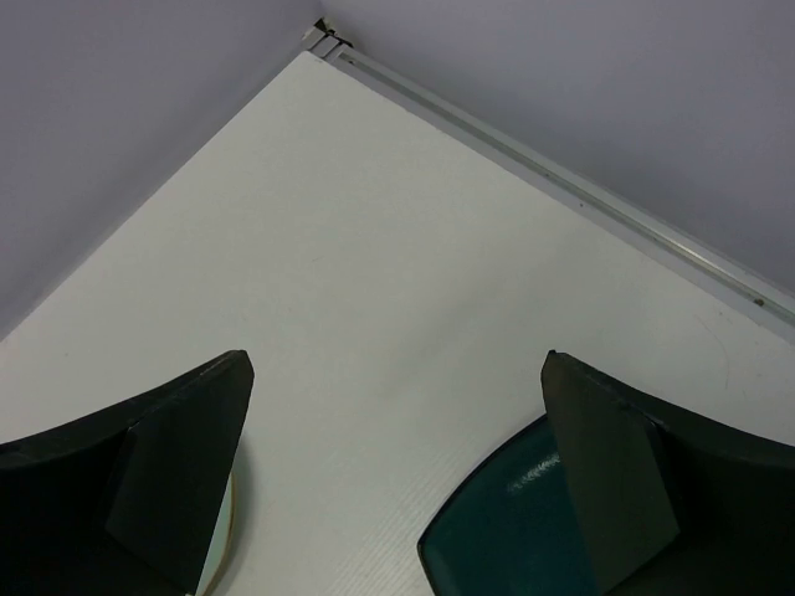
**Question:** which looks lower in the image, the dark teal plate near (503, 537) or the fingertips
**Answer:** The dark teal plate near (503, 537) is lower in the image.

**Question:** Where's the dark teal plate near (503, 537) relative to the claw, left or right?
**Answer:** I'm going with right.

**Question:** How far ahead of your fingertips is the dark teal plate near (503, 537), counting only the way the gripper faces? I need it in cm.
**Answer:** It's 0.5 centimetres.

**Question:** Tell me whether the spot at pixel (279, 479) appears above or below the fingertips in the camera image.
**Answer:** The spot at pixel (279, 479) appears below the fingertips in the camera image.

